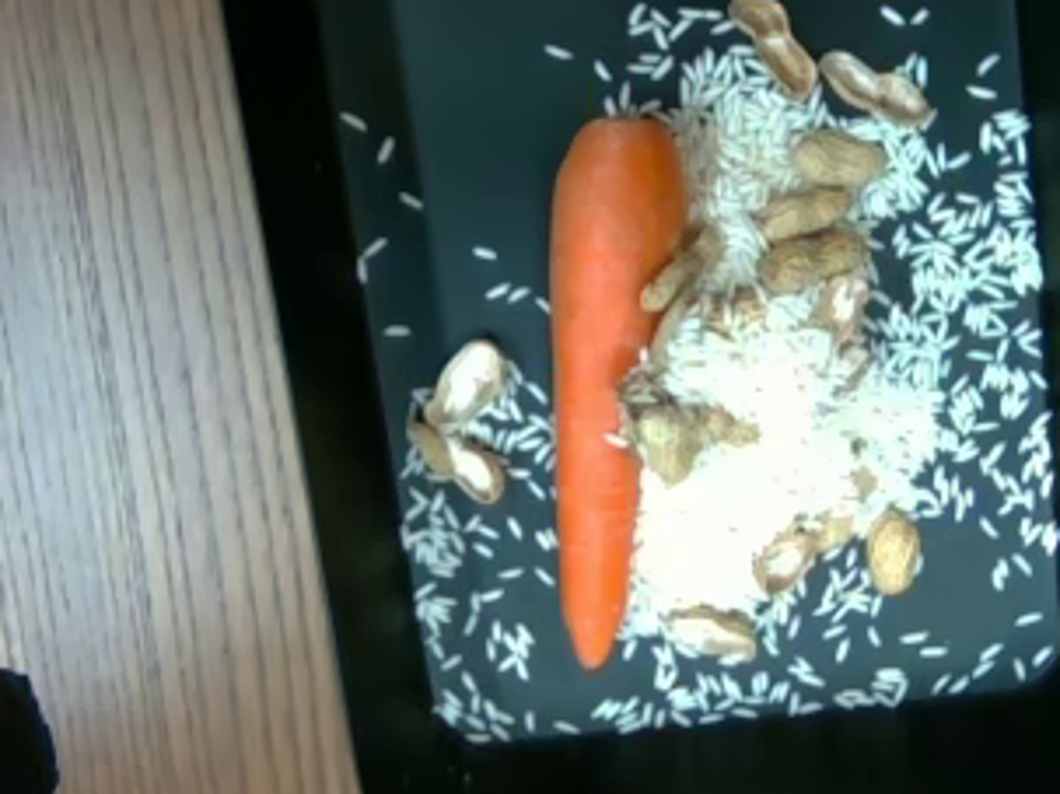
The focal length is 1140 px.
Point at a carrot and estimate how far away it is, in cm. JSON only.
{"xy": [624, 194], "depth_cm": 25.5}
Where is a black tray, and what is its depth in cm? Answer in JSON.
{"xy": [1012, 753], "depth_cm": 29.5}
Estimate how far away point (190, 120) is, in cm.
28.5
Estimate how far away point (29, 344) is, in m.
0.297
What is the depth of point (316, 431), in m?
0.288
